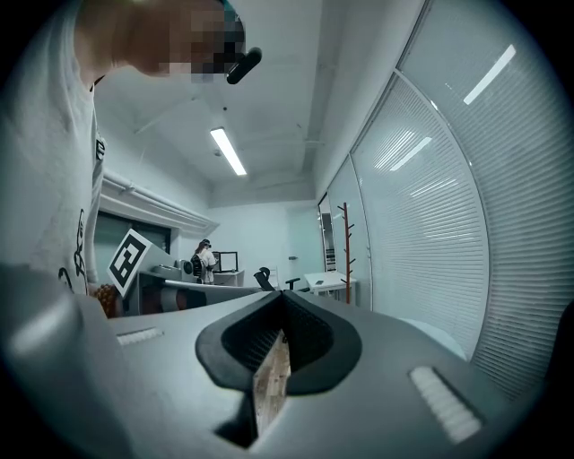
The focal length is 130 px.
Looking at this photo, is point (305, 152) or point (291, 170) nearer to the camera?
point (305, 152)

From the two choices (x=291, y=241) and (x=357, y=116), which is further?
(x=291, y=241)

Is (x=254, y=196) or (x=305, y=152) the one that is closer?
(x=305, y=152)

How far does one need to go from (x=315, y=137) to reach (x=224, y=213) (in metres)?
3.091

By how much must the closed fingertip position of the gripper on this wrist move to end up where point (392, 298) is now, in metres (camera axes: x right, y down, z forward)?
(0.960, 0.580, 0.830)

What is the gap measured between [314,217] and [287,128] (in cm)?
219.2

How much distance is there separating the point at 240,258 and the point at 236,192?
192.7cm

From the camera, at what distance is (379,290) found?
3.702 ft

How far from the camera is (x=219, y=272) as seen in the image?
2.925 meters

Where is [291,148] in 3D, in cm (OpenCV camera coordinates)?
(14.0, -183.5, 290.1)

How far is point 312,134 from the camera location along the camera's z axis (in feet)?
8.351

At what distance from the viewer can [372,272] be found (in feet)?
4.158

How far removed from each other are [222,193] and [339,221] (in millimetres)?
3407

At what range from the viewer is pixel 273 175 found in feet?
12.532

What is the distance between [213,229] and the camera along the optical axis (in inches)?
144.70

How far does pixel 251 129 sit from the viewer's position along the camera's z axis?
222.2cm

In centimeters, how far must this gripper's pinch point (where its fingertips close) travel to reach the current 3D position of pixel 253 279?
362.6

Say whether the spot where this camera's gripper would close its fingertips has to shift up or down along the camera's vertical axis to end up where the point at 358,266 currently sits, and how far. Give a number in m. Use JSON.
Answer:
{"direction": "down", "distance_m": 0.456}

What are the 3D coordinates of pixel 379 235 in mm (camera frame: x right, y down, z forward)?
(918, 81, 1157)

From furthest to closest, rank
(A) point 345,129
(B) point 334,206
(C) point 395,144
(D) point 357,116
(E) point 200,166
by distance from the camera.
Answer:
(E) point 200,166
(B) point 334,206
(A) point 345,129
(D) point 357,116
(C) point 395,144

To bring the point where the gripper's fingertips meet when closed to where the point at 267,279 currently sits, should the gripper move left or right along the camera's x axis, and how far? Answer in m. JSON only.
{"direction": "left", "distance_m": 0.248}

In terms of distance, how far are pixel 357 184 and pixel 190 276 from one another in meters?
1.754

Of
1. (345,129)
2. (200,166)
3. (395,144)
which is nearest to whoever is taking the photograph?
(395,144)

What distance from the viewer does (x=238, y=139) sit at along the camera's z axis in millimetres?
2416

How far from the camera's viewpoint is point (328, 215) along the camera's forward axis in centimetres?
350.1

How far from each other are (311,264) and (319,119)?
3213mm

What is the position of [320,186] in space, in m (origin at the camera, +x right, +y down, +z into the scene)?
(0.820, -0.945, 2.997)
